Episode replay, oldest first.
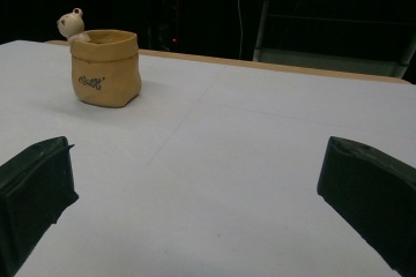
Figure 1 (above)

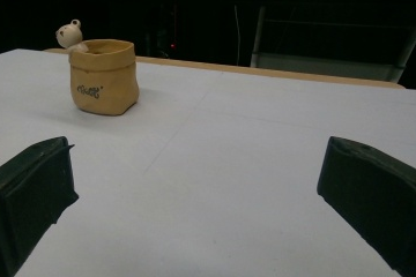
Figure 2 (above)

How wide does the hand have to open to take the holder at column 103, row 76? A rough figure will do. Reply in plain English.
The breadth of the holder at column 103, row 76 is about 0.08 meters.
